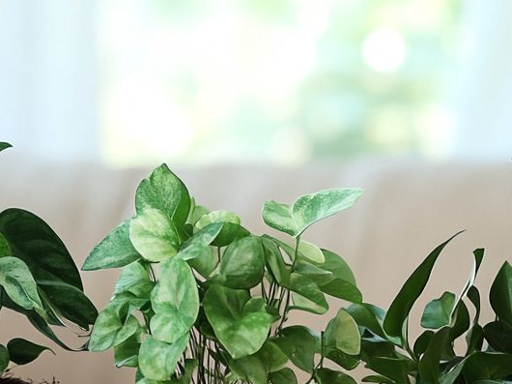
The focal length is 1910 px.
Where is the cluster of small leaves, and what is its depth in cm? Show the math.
Pixel: (224, 304)
Edges: (83, 266), (357, 337)
Size in the image = sqrt((357 - 83)^2 + (337 - 266)^2) = 283 px
Real size: about 15.0 cm
Depth = focal length * real size / size in the image = 1910 * 15.0 / 283 = 101.2 cm
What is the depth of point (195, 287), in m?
0.97
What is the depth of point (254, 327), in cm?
98.4
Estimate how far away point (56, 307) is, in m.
1.05
